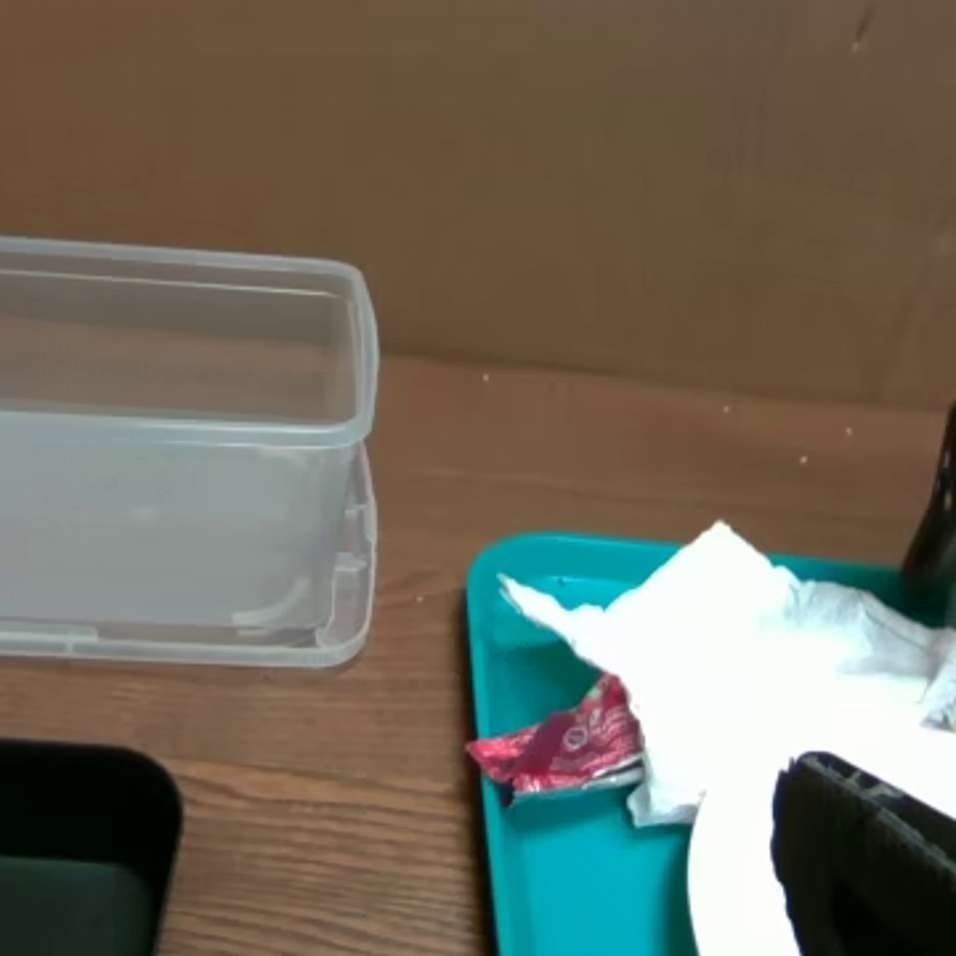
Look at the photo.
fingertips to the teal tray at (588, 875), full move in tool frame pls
Right by 6.8 cm; down by 15.7 cm; forward by 11.7 cm

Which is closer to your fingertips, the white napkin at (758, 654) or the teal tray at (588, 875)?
The teal tray

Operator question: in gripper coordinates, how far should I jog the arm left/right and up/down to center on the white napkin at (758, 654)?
Right by 15.2 cm; down by 13.7 cm

